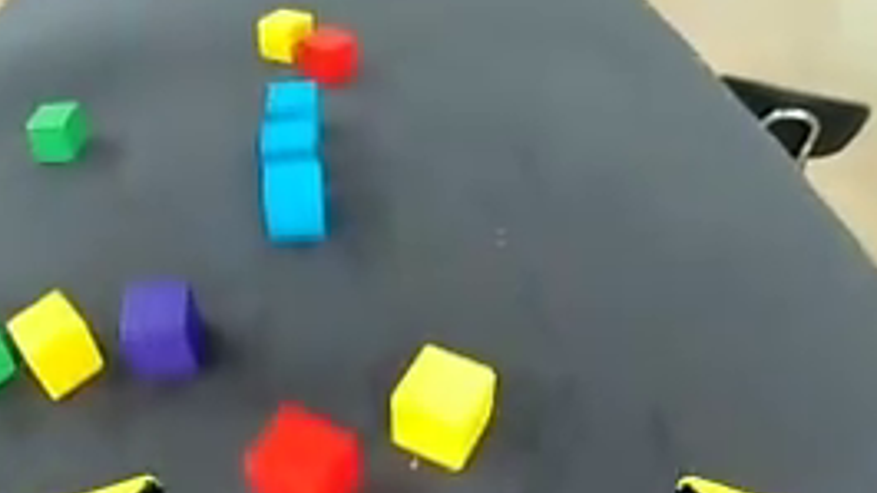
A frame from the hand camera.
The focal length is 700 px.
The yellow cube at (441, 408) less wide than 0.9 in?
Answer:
no
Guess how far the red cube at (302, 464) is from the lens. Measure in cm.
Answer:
Roughly 23.2 cm from the viewpoint.
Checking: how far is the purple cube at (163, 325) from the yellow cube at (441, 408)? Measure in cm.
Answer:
roughly 12.2 cm
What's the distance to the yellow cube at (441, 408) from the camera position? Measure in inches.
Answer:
9.9 in, roughly.
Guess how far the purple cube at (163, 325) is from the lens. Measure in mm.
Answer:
It's 276 mm away.
